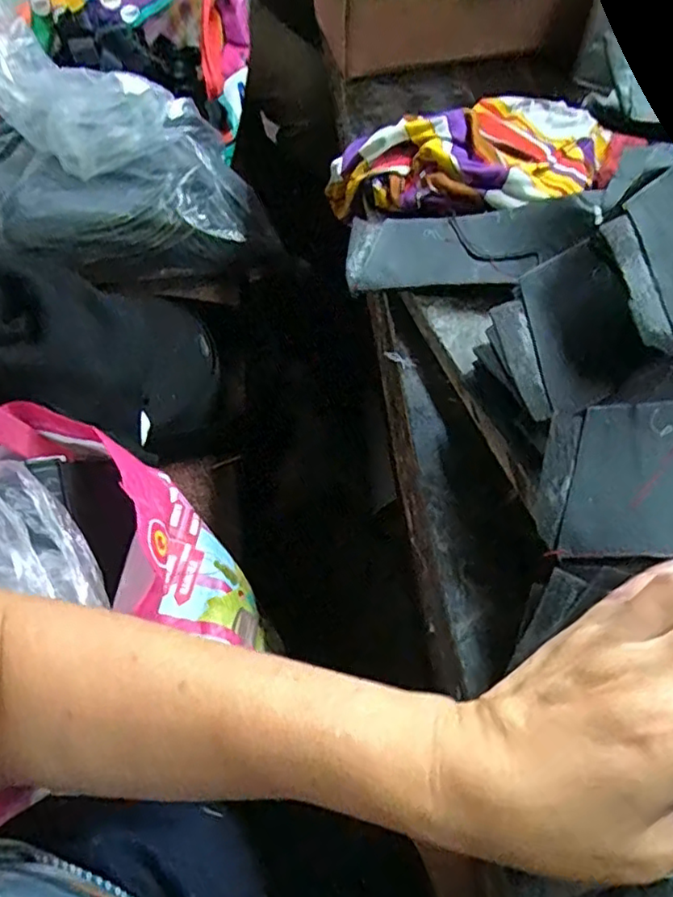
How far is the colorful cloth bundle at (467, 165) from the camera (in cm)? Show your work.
Opposite edges: (326, 190), (644, 141)
Physical size ≈ 28.1 cm
Size in the image = √((644 − 326)² + (190 − 141)²) = 322 px
Focal length ≈ 620 px
Depth = focal length × physical size ÷ size in the image = 620 × 28.1 ÷ 322 = 54.1 cm
